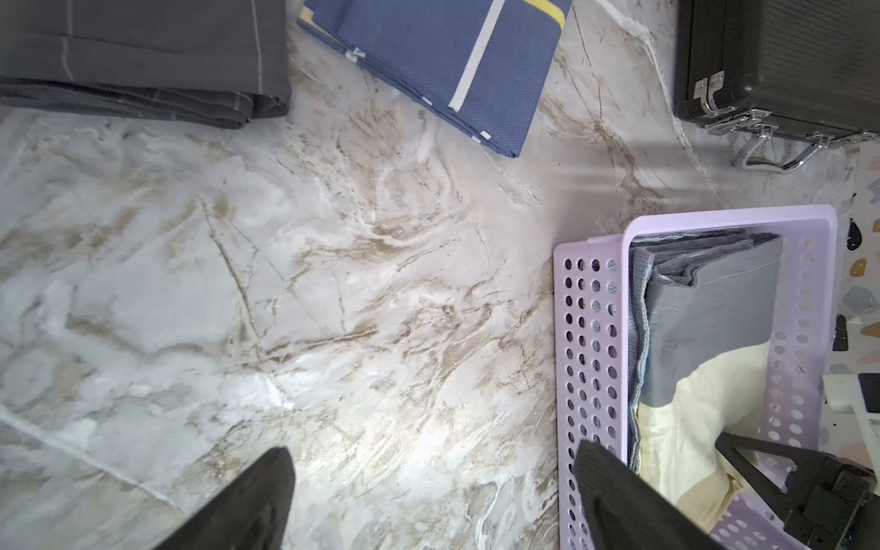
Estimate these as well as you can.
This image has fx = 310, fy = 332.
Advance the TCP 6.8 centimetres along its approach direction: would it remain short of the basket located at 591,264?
Yes.
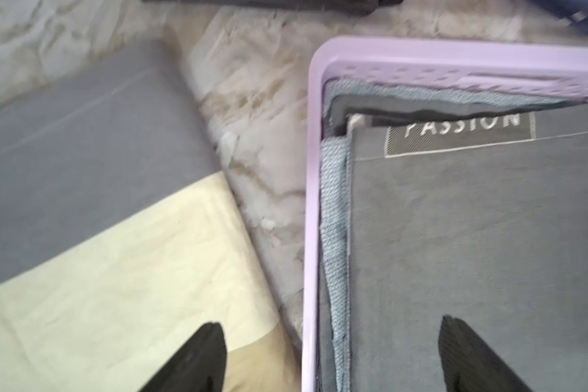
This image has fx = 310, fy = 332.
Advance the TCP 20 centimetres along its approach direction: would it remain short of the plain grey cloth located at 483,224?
No.
